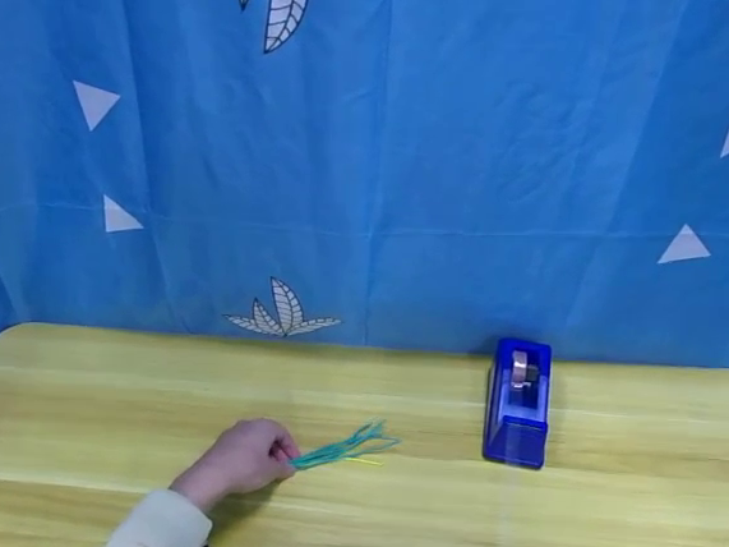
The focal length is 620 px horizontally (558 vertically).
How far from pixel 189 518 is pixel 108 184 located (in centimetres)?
40.2

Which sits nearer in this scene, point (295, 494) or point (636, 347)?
point (295, 494)

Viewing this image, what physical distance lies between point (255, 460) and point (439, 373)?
11.69 inches

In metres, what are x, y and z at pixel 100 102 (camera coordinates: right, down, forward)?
(-0.264, -0.190, 0.602)

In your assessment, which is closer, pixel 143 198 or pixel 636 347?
pixel 143 198

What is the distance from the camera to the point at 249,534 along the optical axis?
22.81 inches

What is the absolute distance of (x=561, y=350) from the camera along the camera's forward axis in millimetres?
804

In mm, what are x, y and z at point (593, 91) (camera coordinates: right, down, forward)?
(202, -179, 587)

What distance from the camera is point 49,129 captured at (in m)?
0.63

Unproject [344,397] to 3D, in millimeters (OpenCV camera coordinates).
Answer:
(-24, 166, 744)

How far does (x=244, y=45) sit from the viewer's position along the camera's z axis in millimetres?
551

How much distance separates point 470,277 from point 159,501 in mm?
419

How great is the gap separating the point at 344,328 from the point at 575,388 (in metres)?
0.29

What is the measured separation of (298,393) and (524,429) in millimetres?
262

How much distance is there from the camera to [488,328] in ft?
2.54

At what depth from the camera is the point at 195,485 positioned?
20.36 inches

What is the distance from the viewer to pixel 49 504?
60.7 cm

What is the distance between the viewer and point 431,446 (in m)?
0.69

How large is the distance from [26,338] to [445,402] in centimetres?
55.3

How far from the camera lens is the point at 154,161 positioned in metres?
0.63
